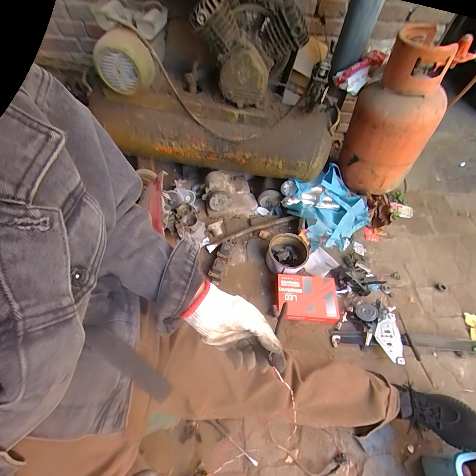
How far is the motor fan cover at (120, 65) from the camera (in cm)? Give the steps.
Edge pixels: (107, 31), (137, 90)
Real size ≈ 19.6 cm
Size in pixels = √((137 − 107)² + (90 − 31)²) = 66 px
Focal length ≈ 260 px
Depth = focal length × real size ÷ size in pixels = 260 × 19.6 ÷ 66 = 77.2 cm
